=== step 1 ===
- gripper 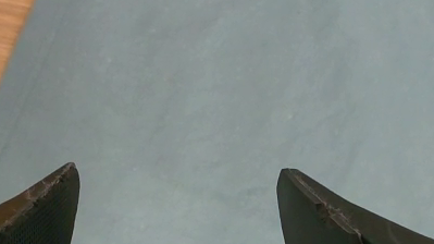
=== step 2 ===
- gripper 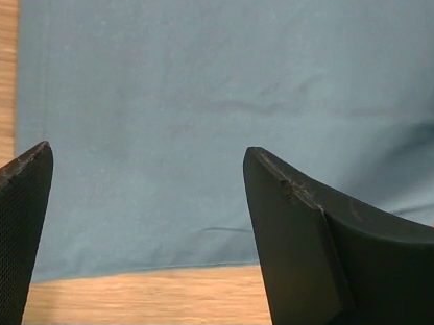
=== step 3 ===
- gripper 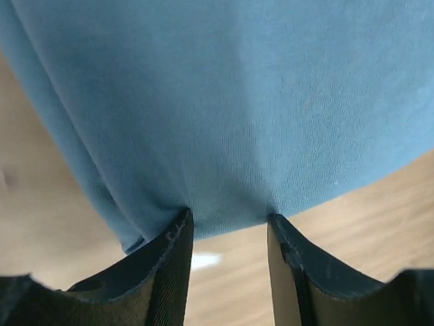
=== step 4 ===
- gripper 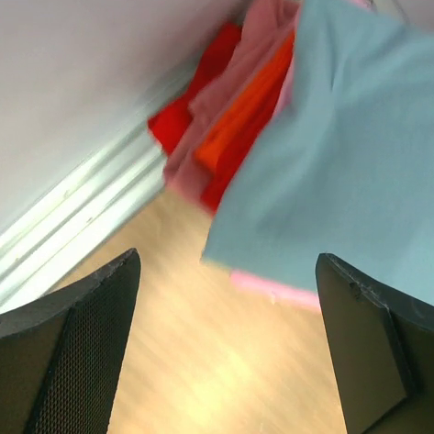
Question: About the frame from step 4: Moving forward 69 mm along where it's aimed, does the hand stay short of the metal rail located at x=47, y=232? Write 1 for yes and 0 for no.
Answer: 1

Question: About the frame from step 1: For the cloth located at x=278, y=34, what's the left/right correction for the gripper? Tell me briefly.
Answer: Roughly 75 mm to the right for the cloth located at x=278, y=34.

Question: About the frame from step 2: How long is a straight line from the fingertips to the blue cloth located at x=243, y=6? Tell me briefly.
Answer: 240 mm away.

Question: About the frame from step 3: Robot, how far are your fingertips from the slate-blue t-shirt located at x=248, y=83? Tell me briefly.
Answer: approx 56 mm

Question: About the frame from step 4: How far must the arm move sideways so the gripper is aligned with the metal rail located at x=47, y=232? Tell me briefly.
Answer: Approximately 192 mm to the left.

